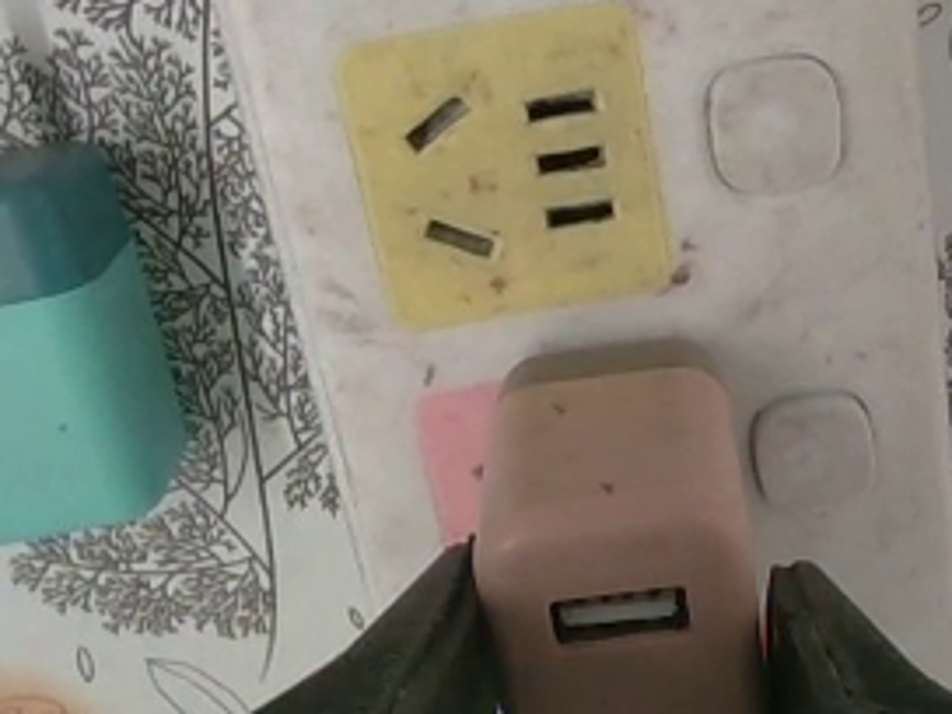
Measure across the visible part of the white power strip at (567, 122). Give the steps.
Physical size ≈ 7.6 cm
Endpoints: (254, 148), (920, 94)
Size in pixels = √((920 − 254)² + (148 − 94)²) = 668 px
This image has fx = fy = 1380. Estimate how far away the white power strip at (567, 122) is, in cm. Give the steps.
Distance = focal length × physical size / size in pixels = 1380 × 7.6 / 668 = 15.7 cm
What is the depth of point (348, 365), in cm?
16.5
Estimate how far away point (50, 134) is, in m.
0.181
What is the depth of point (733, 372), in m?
0.169
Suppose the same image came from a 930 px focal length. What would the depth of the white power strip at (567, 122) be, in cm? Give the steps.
Distance = focal length × physical size / size in pixels = 930 × 7.6 / 668 = 10.6 cm
